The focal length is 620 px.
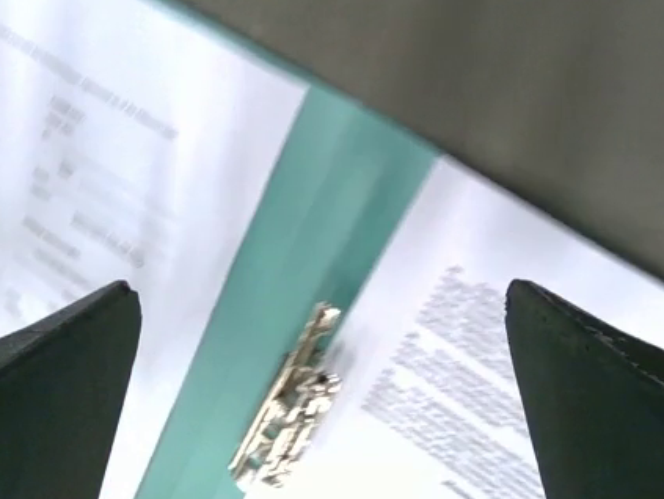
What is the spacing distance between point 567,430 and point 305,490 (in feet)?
0.706

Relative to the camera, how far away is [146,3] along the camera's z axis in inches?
10.00

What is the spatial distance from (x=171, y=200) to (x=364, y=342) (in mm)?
109

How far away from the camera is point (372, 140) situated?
0.238m

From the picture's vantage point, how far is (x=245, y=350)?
0.966 ft

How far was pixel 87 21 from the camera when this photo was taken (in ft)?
0.876

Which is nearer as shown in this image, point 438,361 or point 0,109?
point 438,361

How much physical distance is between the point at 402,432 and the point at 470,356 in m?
0.050

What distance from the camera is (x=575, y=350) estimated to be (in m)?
0.110

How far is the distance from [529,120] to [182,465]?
25.1cm

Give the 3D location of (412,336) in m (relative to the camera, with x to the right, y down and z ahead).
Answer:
(0.033, 0.036, 0.256)

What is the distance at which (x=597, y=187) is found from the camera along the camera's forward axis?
0.214 metres

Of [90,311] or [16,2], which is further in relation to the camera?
[16,2]

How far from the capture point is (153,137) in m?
0.274

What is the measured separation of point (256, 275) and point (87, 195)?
0.315 feet

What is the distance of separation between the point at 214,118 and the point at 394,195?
8.4cm

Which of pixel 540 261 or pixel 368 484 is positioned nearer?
pixel 540 261

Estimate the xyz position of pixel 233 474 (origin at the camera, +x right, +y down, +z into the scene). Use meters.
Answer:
(-0.050, 0.114, 0.320)

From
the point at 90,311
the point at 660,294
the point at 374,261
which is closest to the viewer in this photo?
the point at 90,311

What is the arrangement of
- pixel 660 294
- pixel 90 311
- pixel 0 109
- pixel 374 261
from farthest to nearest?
1. pixel 0 109
2. pixel 374 261
3. pixel 660 294
4. pixel 90 311

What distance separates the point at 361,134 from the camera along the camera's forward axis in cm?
23.8

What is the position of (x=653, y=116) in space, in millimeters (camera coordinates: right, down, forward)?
(107, -44, 200)

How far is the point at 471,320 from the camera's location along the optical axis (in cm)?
24.4
